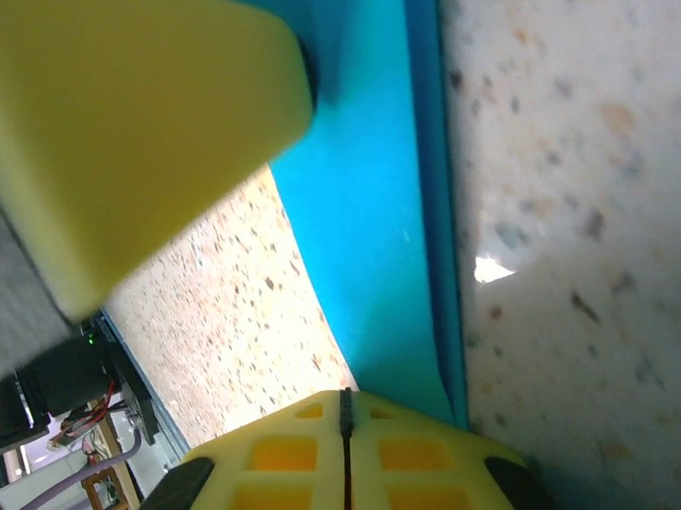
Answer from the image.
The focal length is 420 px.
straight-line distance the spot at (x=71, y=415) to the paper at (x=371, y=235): 17 inches
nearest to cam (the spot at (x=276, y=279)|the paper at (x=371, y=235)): The paper at (x=371, y=235)
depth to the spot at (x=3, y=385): 13 inches
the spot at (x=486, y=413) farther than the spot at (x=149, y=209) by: 1 inch
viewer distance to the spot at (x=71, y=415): 15 inches
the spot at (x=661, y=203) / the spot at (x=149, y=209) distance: 2 inches
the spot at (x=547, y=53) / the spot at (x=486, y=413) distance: 2 inches
